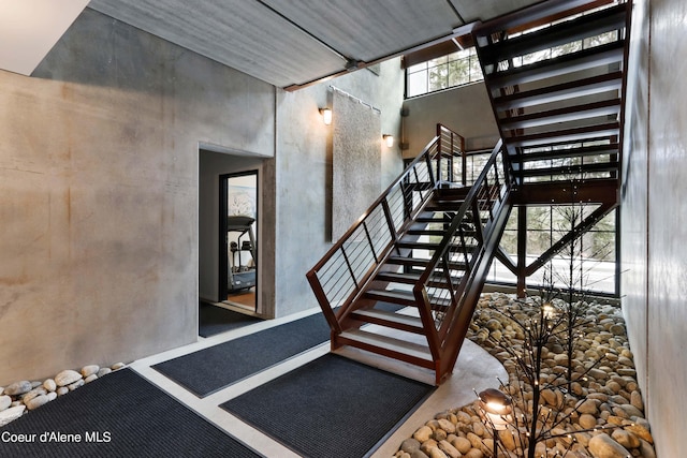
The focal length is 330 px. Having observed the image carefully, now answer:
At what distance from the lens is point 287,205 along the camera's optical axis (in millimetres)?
4902

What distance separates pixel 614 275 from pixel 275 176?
5.32m

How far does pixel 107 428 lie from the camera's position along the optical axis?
7.34ft

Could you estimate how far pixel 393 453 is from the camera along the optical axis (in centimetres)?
205

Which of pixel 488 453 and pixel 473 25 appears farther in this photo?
pixel 473 25

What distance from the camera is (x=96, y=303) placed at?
122 inches

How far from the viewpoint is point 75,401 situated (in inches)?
100

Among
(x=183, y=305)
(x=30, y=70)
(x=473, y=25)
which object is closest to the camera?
(x=30, y=70)

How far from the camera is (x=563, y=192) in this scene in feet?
15.0

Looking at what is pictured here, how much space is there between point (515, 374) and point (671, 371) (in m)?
1.69

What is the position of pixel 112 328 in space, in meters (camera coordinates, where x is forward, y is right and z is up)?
(3.20, -2.21, -0.95)

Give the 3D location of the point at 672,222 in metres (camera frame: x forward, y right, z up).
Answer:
(1.45, 1.43, 0.03)

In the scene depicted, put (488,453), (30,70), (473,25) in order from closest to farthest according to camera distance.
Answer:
(488,453)
(30,70)
(473,25)

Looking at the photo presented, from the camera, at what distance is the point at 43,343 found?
2.80 m

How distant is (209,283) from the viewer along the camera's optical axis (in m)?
5.69

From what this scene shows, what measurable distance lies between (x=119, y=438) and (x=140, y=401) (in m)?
0.44

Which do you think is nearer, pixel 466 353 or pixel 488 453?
pixel 488 453

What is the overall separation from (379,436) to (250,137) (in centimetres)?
368

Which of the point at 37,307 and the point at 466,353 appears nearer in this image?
the point at 37,307

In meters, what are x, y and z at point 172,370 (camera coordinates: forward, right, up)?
(3.12, -1.60, -1.32)

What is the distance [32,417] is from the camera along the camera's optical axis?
2344 millimetres

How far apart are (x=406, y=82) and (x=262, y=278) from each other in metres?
5.58

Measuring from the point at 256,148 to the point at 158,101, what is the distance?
1.27 m
